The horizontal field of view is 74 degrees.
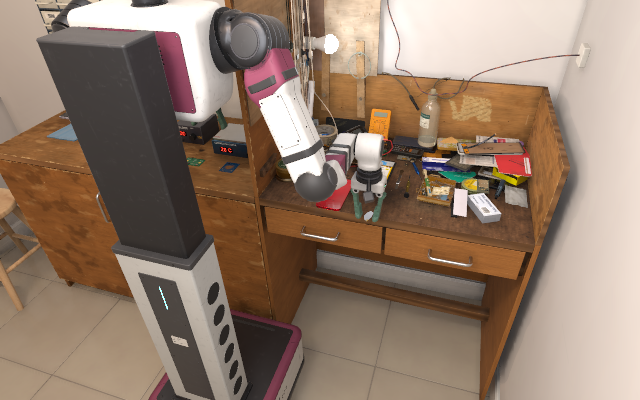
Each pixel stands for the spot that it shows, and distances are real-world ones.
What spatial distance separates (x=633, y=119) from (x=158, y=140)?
2.760 feet

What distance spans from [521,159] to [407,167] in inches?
13.81

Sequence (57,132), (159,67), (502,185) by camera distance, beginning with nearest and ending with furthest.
(159,67), (502,185), (57,132)

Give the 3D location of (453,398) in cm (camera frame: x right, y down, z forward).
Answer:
(48.6, 72.3, 154.1)

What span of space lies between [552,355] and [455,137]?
781mm

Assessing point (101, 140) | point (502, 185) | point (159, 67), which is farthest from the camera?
point (502, 185)

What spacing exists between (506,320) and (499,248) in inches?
11.89

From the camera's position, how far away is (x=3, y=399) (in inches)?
62.74

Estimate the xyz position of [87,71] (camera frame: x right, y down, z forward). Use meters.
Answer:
(-0.383, -0.212, 0.697)

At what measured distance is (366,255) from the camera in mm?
1953

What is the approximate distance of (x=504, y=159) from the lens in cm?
133.3

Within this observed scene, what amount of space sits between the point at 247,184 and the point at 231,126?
0.310 meters

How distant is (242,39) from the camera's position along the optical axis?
2.473 feet

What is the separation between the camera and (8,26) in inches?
72.98

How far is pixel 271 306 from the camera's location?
1.589 m

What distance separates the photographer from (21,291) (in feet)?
6.676

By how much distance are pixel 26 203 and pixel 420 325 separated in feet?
5.577

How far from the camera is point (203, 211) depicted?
1.405 m

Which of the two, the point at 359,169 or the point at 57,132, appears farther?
the point at 57,132

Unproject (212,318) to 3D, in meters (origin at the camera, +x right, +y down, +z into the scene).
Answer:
(-0.263, 0.290, 1.036)

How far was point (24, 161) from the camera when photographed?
1548 mm

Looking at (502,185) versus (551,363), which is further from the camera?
(502,185)

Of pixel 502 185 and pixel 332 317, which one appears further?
pixel 332 317
